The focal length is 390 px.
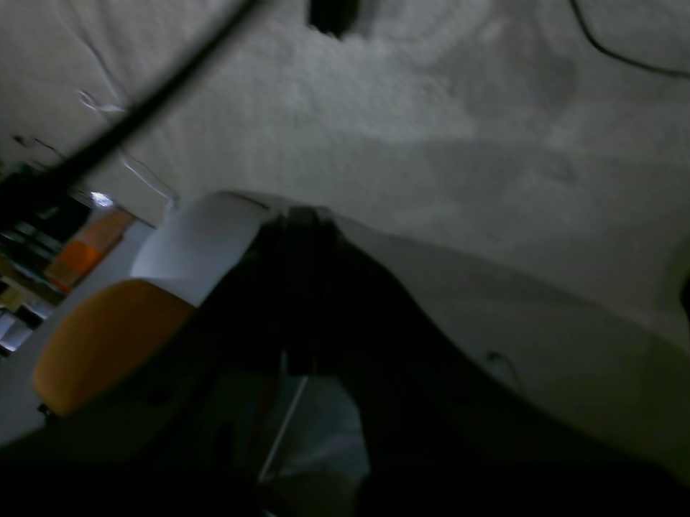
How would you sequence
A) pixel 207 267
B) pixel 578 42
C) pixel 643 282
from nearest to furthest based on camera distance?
pixel 578 42
pixel 643 282
pixel 207 267

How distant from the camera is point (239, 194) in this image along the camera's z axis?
100.9cm

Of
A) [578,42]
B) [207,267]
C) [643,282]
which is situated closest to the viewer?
[578,42]

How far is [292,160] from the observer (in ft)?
2.688

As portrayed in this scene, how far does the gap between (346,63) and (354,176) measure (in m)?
0.219

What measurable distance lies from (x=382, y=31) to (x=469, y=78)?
5.37 inches

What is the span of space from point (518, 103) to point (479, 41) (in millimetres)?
98

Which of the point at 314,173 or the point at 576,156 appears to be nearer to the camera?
the point at 576,156

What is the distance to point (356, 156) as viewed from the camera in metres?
0.731

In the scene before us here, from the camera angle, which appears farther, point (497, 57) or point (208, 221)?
point (208, 221)

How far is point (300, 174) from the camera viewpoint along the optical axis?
2.754ft

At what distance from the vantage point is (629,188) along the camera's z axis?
22.15 inches

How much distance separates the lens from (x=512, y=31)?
19.08 inches

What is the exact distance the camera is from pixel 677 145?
49.7 centimetres

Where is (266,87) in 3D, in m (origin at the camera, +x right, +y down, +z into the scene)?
(-0.142, -0.306, 0.702)

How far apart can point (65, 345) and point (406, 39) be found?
0.868m

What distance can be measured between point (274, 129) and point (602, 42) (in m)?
0.537

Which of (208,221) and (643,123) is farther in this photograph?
(208,221)

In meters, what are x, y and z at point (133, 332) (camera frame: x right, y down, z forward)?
(-0.458, 0.159, 0.833)

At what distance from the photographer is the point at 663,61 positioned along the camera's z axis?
1.446ft

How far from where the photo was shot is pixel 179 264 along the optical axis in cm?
93.0

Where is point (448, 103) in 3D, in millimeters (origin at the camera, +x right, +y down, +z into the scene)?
(152, -228, 585)

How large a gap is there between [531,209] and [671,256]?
0.693ft
